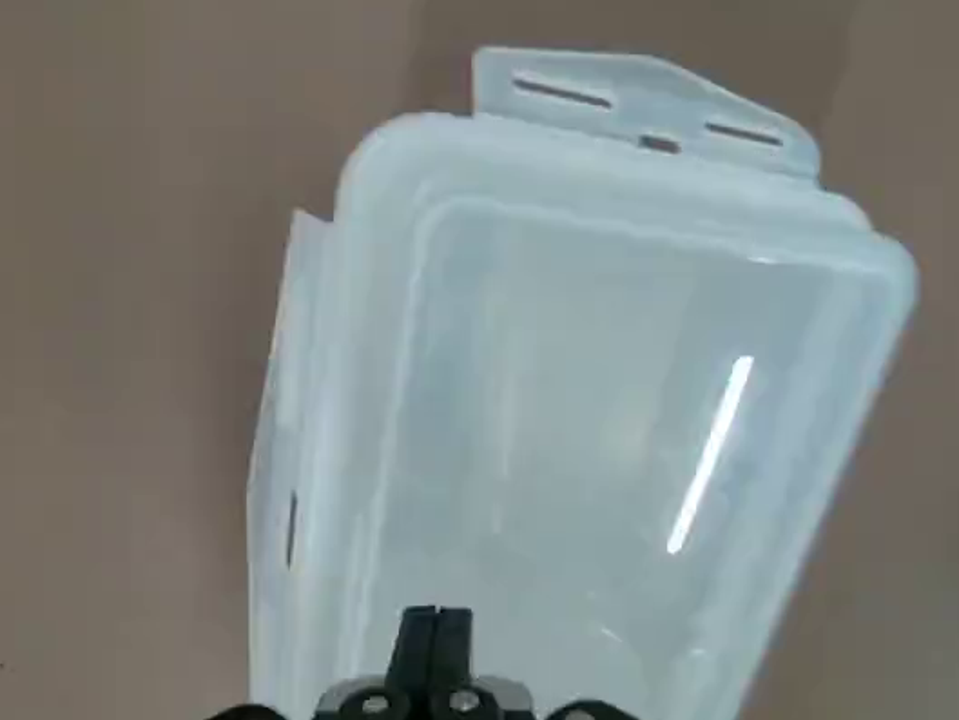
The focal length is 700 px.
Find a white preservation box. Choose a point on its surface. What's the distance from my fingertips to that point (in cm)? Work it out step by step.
Where the fingertips would meet: pixel (442, 637), depth ≈ 15.6 cm
White preservation box: pixel (577, 365), depth ≈ 28.8 cm
Forward = object depth - fingertip depth = 28.8 - 15.6 = 13.2 cm
Right of the fingertips ≈ 4.8 cm
Down from the fingertips ≈ -6.5 cm
Total distance = √(forward² + right² + down²) = √(13.2² + 4.8² + (-6.5)²) = 15.5 cm
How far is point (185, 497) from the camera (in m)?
0.346
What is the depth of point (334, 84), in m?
0.276
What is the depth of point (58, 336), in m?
0.313
